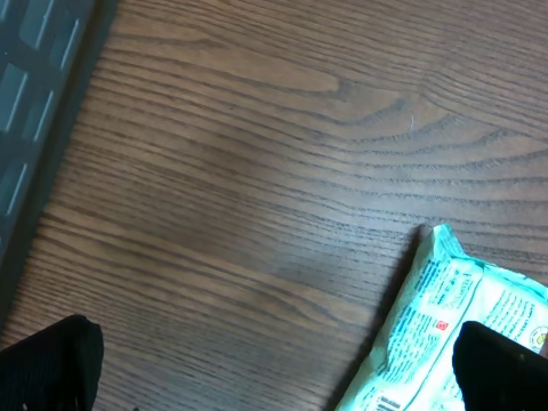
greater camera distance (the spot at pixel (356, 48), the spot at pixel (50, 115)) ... The spot at pixel (356, 48).
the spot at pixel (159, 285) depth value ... 21.3 cm.
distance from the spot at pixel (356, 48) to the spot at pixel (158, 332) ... 20.3 cm.
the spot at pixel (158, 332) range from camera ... 21.2 cm.
